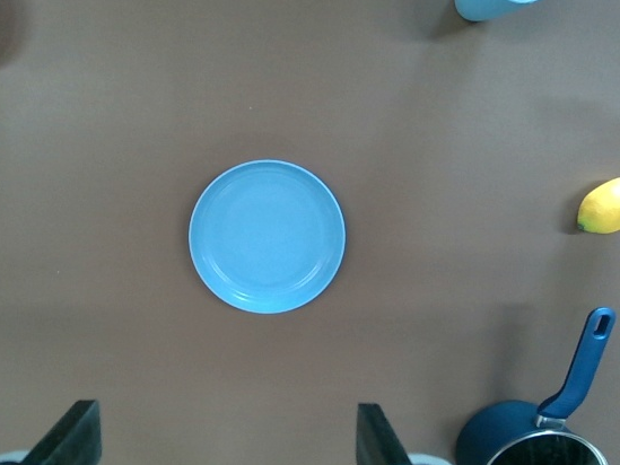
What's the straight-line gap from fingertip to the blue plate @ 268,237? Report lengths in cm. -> About 41.9cm.
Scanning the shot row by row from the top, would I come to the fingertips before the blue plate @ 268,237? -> No.
